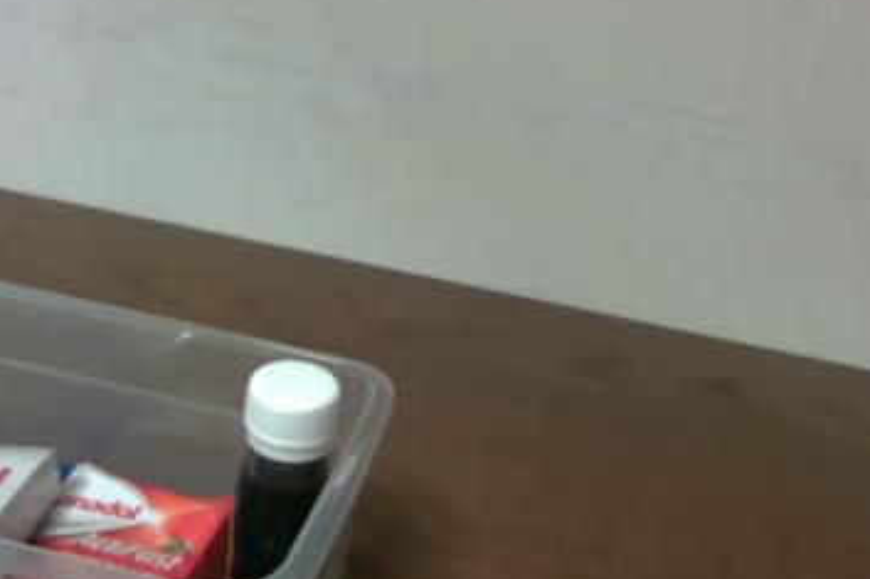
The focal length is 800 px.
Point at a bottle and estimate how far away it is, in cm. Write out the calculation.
Pixel: (292, 395)
Opposite edges: (243, 470), (326, 480)
Size in the image = √((326 - 243)² + (480 - 470)²) = 84 px
True size ≈ 2.7 cm
Distance from the camera = focal length · true size / size in the image = 800 · 2.7 / 84 = 25.7 cm
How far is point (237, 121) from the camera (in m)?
0.61
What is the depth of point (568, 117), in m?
0.56
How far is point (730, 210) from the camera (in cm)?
56.6
